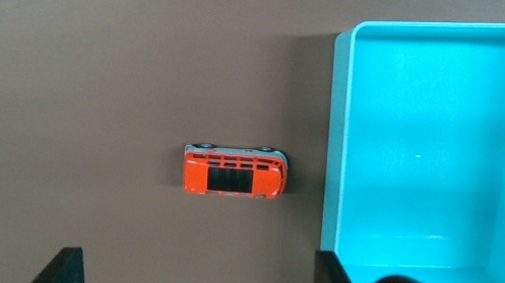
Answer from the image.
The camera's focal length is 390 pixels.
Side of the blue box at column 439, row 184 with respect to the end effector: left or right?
Right.
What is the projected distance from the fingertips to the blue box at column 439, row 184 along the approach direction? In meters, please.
0.316 m.
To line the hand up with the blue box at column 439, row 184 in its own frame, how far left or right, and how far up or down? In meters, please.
Right by 0.278 m; down by 0.064 m.
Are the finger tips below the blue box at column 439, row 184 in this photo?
Yes.
